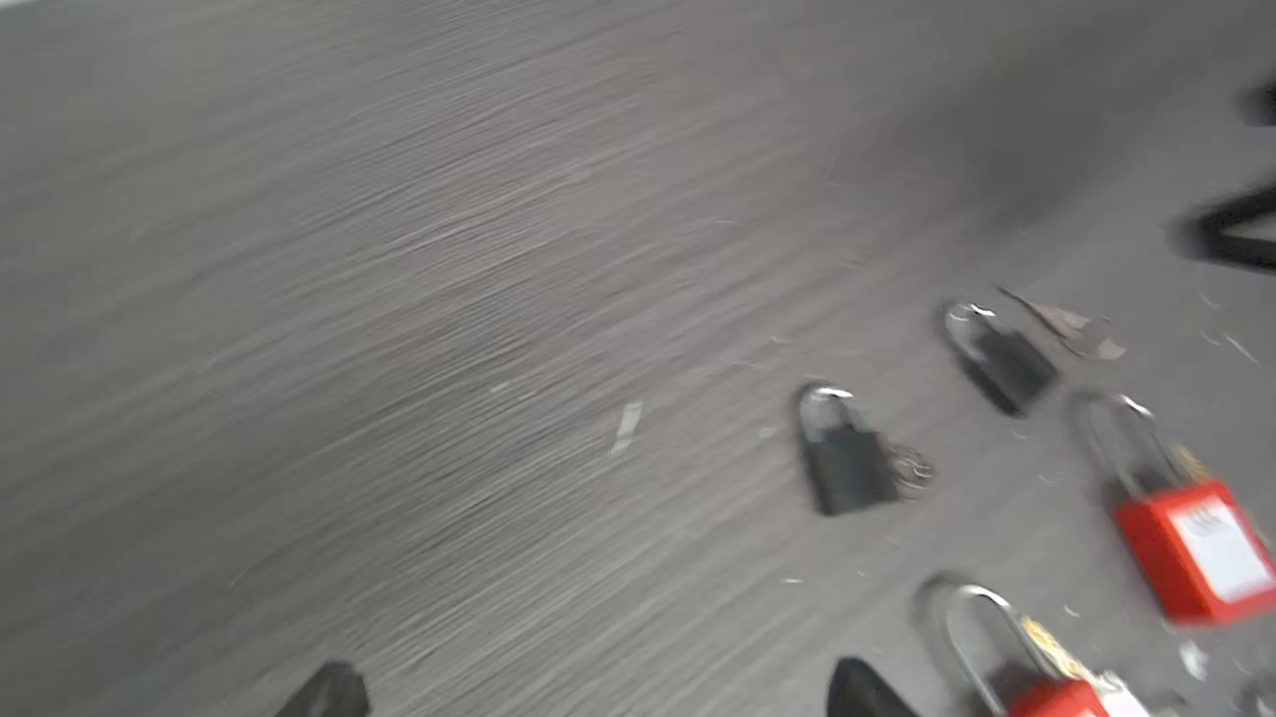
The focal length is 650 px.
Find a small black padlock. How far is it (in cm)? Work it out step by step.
Location: (862, 472)
Edges: (849, 394), (878, 503)
Size in the image = sqrt((878 - 849)^2 + (503 - 394)^2) = 113 px
Physical size ≈ 4.6 cm
Depth = focal length * physical size / size in the image = 650 * 4.6 / 113 = 26.5 cm
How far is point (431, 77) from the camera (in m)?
0.348
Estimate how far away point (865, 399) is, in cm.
29.2
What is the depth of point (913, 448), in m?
0.284
